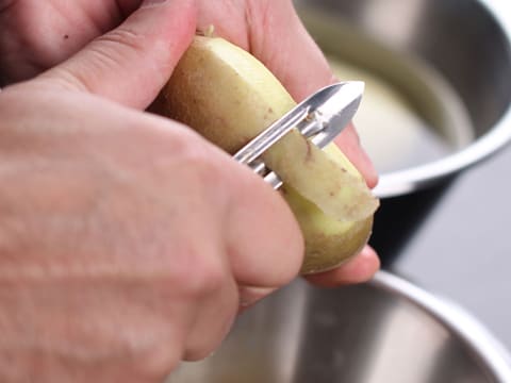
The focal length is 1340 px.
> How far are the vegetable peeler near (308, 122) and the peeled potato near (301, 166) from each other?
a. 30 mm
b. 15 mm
b
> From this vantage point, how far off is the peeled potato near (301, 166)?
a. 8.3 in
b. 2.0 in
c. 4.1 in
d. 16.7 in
d
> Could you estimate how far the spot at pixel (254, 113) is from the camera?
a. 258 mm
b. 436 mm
b
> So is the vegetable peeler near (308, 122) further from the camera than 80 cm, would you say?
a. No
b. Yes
a
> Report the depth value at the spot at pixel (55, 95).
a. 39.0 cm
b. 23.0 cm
a
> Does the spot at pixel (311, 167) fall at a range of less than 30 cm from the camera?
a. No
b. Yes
a
